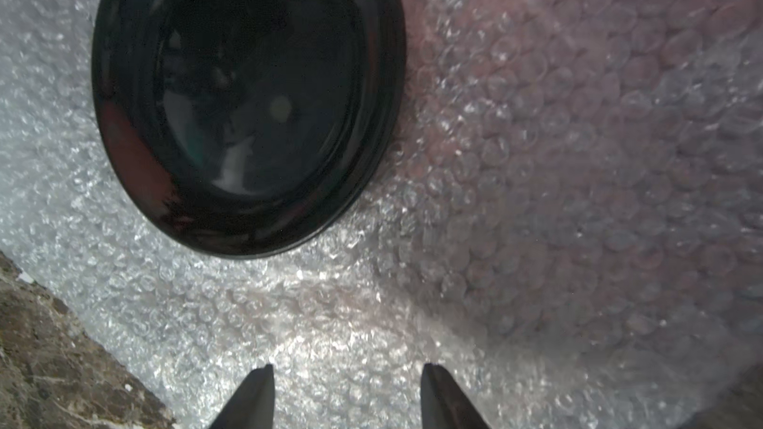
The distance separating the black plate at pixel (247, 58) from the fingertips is 12.1 cm.
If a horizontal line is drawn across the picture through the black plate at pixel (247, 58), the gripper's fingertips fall below it.
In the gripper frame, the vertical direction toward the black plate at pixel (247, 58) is up.
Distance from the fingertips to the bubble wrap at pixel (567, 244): 9.4 cm.
